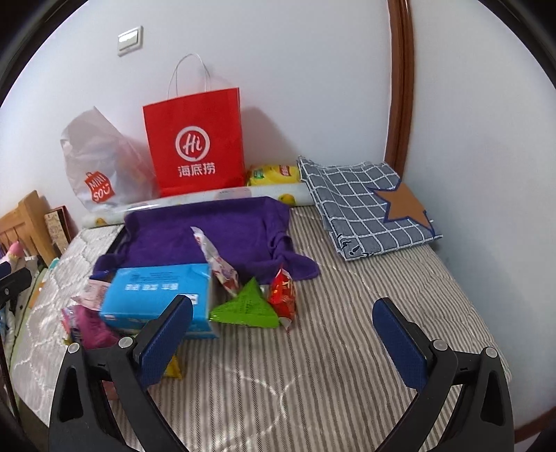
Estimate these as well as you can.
Between the striped mattress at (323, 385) and the purple cloth at (246, 229), the lens is nearest to the striped mattress.
The breadth of the small red packet at (282, 291) is about 1.2 inches.
Seen from the camera, the small red packet at (282, 291) lies at a depth of 9.1 inches.
Between the purple cloth at (246, 229) and the small red packet at (282, 291), the distance is 8.0 inches.
